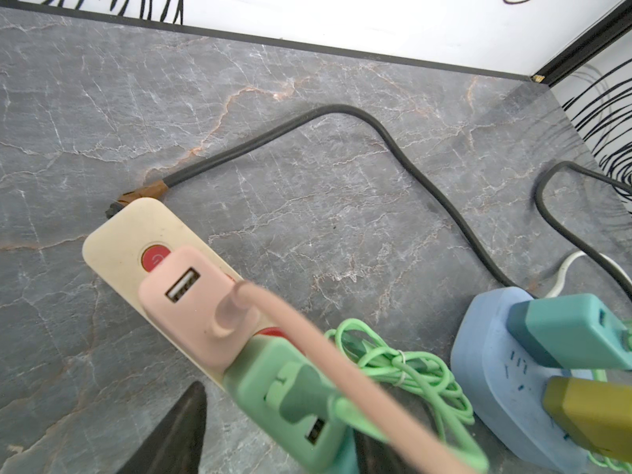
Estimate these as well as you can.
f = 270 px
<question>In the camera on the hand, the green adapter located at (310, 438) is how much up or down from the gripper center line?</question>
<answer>0.6 cm down</answer>
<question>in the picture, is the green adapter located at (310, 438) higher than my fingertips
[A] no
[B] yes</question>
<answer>[A] no</answer>
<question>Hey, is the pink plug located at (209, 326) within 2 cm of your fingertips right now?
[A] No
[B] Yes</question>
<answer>[A] No</answer>
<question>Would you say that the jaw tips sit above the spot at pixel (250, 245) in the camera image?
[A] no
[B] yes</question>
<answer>[A] no</answer>
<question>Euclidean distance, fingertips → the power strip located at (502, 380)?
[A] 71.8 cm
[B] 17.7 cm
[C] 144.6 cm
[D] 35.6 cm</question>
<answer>[B] 17.7 cm</answer>
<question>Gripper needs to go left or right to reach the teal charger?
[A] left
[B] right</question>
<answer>[B] right</answer>
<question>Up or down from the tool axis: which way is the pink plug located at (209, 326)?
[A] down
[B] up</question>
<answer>[B] up</answer>
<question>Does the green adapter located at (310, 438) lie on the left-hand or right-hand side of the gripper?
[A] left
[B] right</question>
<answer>[B] right</answer>
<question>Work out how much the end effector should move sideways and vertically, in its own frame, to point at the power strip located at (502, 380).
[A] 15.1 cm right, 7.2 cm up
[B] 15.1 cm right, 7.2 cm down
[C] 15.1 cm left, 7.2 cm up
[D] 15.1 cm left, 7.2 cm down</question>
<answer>[B] 15.1 cm right, 7.2 cm down</answer>
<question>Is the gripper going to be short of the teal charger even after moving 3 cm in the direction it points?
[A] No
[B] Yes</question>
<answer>[B] Yes</answer>
